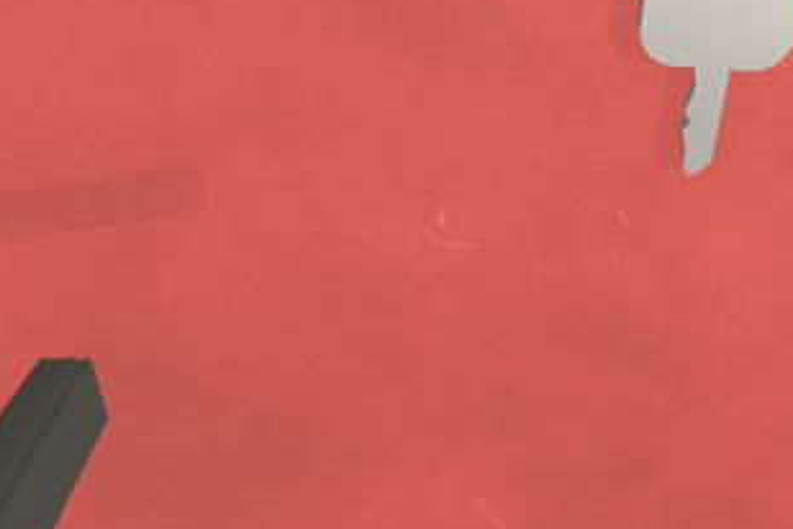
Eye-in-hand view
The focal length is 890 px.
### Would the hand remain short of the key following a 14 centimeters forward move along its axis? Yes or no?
no

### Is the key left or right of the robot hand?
right

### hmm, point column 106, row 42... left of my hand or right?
left

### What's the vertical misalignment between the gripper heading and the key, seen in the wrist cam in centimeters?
up by 2.1 centimeters

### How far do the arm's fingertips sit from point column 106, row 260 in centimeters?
about 11.5 centimeters

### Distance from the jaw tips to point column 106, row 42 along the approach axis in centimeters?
about 7.6 centimeters

